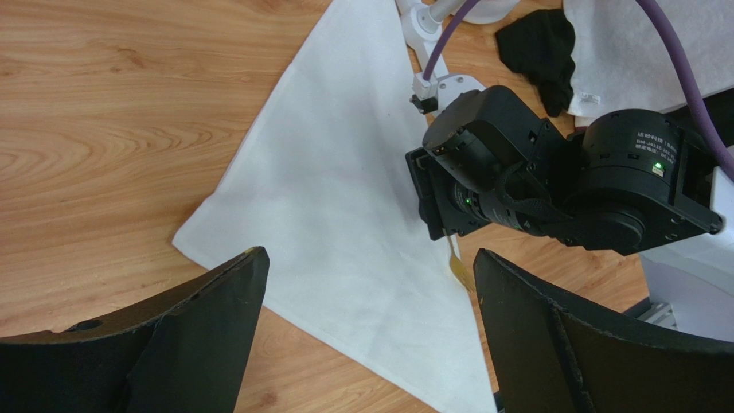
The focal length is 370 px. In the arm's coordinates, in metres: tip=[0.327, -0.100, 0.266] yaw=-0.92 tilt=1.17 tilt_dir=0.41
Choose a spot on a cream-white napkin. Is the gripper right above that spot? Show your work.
Cream-white napkin: at (314, 199)
Going straight down, the gripper lands at: (247, 279)
Error right in the picture ≈ 0.065 m
Error up in the picture ≈ 0.090 m
Picture right, in the arm's axes = (cos(yaw), sin(yaw)) = (cos(-0.92), sin(-0.92)) = (0.606, -0.796)
Picture up, in the arm's axes = (-sin(yaw), cos(yaw)) = (0.796, 0.606)
Move = error right × picture right + error up × picture up = 0.065 × (0.606, -0.796) + 0.090 × (0.796, 0.606) = (0.111, 0.003) m
Target = tip + move = (0.327, -0.100) + (0.111, 0.003) = (0.438, -0.097) m
Distance to move = √(0.111² + 0.003²) = 0.111 m
Lined up (within 0.02 m)? 0.111 ≥ 0.02, so no
